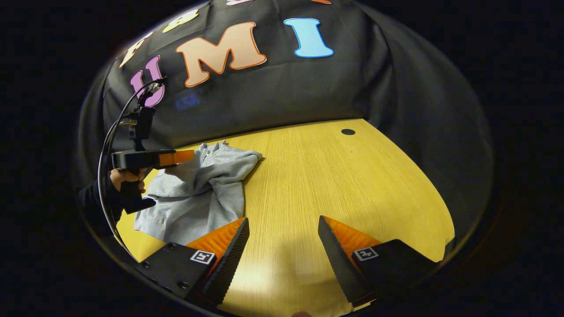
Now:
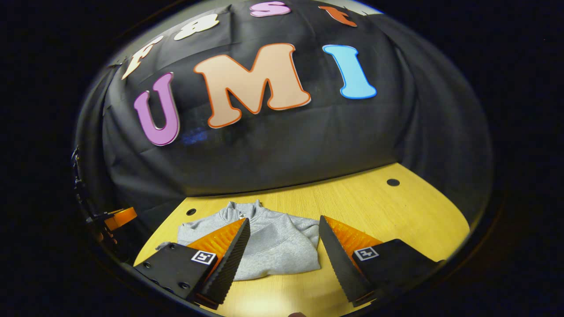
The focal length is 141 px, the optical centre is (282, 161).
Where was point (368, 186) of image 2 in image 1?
[321, 132]
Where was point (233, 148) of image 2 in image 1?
[205, 101]
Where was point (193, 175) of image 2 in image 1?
[176, 127]
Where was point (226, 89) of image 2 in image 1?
[198, 59]
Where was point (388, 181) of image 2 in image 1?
[343, 130]
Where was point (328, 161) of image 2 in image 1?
[283, 108]
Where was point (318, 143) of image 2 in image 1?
[272, 93]
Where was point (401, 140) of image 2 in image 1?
[366, 96]
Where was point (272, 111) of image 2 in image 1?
[233, 70]
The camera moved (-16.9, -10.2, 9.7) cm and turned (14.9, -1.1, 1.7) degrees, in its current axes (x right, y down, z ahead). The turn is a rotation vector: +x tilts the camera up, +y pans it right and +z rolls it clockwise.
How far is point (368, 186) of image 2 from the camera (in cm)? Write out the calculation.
Same point in image 1: (321, 132)
Lens distortion: too large to triangulate
Depth by eye: about 48.4 cm
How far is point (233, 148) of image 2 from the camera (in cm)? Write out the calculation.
Same point in image 1: (205, 101)
Lens distortion: too large to triangulate
Depth by eye: about 48.7 cm
